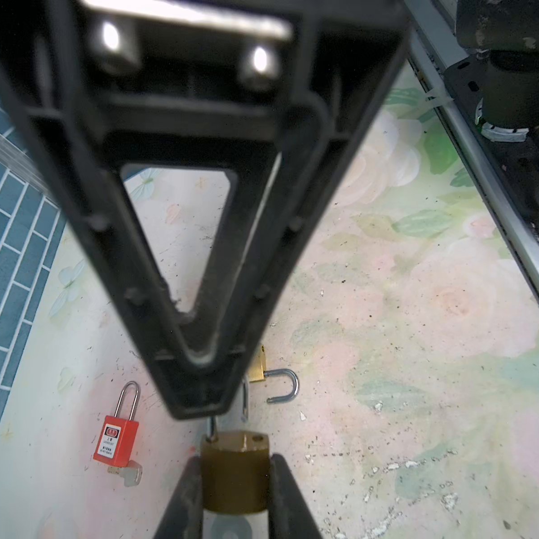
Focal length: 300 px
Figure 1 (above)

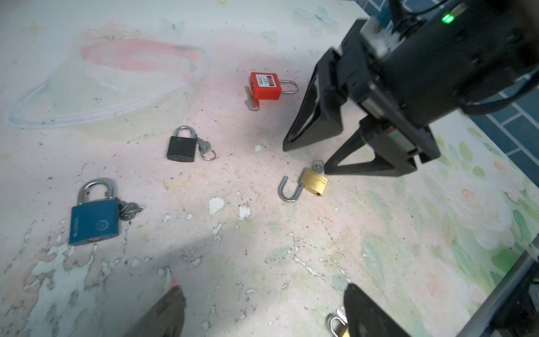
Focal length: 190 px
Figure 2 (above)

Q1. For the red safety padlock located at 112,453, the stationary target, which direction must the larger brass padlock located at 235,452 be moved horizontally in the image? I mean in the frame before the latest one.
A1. left

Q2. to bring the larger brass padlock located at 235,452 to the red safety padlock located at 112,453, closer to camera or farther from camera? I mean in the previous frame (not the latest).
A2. farther

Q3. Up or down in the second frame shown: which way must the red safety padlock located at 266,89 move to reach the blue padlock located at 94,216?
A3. down

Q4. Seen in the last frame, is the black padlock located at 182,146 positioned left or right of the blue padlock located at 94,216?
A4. right

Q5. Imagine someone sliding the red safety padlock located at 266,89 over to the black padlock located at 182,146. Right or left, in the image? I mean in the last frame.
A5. left

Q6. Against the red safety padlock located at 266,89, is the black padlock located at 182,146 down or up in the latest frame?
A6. down

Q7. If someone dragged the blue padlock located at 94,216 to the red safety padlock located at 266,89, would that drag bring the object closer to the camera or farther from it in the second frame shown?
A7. farther

